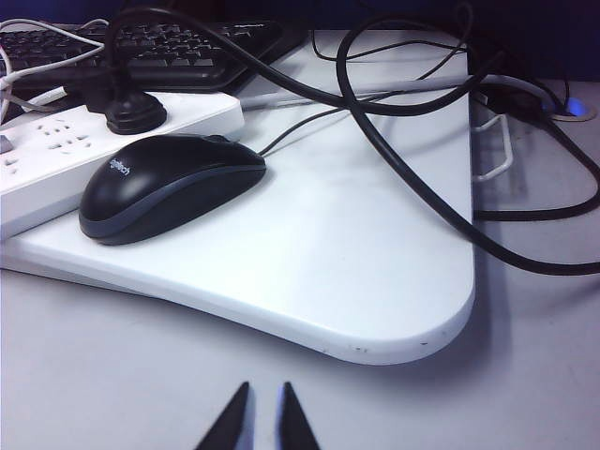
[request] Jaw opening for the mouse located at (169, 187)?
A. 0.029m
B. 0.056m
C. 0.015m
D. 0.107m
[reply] B.
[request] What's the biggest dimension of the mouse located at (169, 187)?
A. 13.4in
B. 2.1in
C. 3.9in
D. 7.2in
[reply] C.
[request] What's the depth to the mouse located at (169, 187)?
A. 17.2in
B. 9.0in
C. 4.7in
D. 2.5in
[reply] B.
